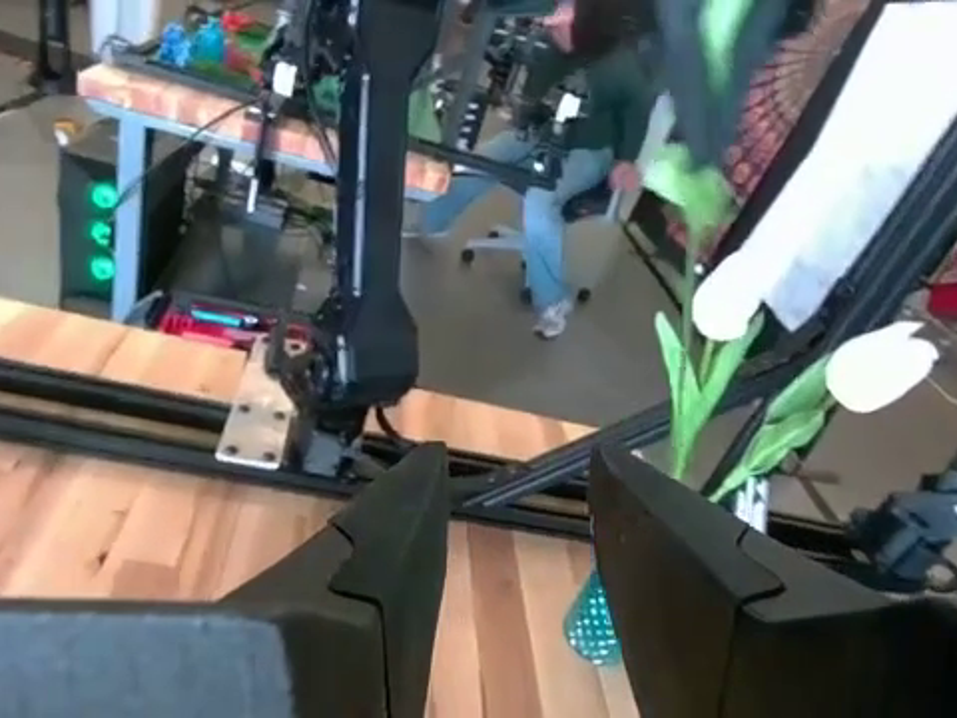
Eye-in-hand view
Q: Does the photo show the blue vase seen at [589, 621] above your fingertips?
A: No.
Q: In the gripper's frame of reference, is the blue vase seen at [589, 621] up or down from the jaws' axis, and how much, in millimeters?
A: 296 mm down.
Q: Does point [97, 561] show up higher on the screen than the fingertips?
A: No.
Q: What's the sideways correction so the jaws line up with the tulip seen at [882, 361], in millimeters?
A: 188 mm right.
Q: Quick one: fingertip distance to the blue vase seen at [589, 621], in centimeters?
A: About 42.9 cm.
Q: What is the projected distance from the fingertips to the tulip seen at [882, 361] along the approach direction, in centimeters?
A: About 19.4 cm.
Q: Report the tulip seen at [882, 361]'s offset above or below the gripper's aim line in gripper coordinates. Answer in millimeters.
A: 48 mm down.
